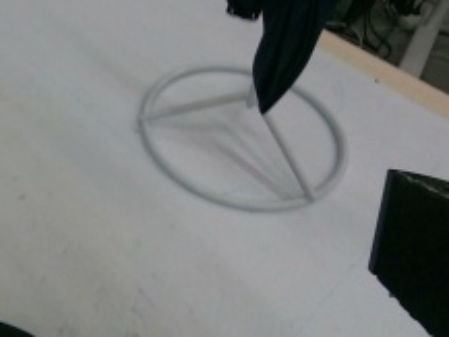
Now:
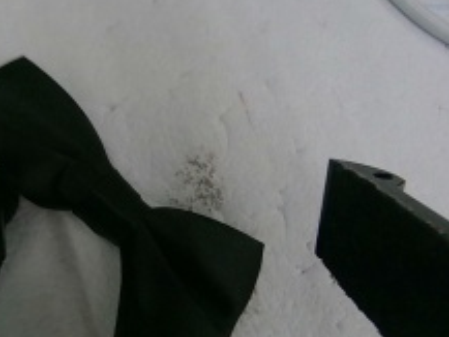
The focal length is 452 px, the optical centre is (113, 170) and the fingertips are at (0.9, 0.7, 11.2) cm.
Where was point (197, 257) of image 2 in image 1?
out of view
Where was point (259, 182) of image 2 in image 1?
out of view
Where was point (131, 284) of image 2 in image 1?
out of view
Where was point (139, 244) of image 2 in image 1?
out of view
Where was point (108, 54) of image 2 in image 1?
[46, 296]
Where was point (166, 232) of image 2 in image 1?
out of view
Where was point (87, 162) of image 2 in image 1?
out of view
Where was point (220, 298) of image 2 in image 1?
out of view
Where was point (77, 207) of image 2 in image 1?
out of view
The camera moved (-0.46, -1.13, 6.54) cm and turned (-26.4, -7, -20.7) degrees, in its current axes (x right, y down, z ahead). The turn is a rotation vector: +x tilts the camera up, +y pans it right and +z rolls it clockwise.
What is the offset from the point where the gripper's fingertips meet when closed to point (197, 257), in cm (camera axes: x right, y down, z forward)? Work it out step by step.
Same point in image 1: out of view, so can't triangulate
Depth by eye ≈ 10.0 cm
Right of the camera = (x − centre x) × depth ÷ focal length = (197 − 113) × 10.0 ÷ 452 = 1.9 cm
Down from the camera = (y − centre y) × depth ÷ focal length = (257 − 170) × 10.0 ÷ 452 = 1.9 cm
From the fingertips = (right, down, depth) − fingertips = (1.9, 1.9, 10.0) − (0.9, 0.7, 11.2) = (1.0, 1.2, -1.2) cm
If I closed now, would that point be between the fingertips? yes
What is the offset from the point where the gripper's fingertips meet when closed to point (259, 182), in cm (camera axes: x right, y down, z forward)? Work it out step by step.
Same point in image 1: out of view, so can't triangulate
Depth by eye ≈ 14.4 cm
Right of the camera = (x − centre x) × depth ÷ focal length = (259 − 113) × 14.4 ÷ 452 = 4.7 cm
Down from the camera = (y − centre y) × depth ÷ focal length = (182 − 170) × 14.4 ÷ 452 = 0.4 cm
From the fingertips = (right, down, depth) − fingertips = (4.7, 0.4, 14.4) − (0.9, 0.7, 11.2) = (3.8, -0.3, 3.2) cm
If I closed now, would that point be between the fingertips? no
